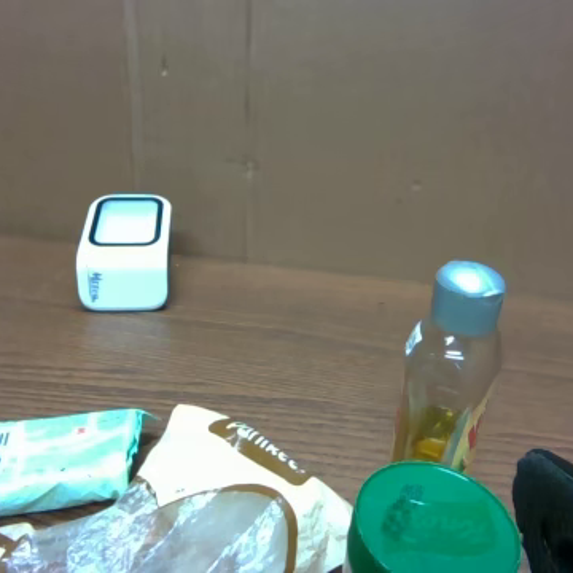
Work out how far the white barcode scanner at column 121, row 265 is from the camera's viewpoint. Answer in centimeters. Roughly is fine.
The camera is 50cm from the white barcode scanner at column 121, row 265.
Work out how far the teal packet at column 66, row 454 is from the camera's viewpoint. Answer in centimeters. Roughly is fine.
The camera is 31cm from the teal packet at column 66, row 454.
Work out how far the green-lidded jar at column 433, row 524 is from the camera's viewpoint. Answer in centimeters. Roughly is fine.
The camera is 21cm from the green-lidded jar at column 433, row 524.
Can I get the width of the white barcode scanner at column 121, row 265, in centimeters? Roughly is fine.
I'd say 9cm.
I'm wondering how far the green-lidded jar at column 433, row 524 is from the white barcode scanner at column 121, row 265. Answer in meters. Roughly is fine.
Best guess: 0.38m.
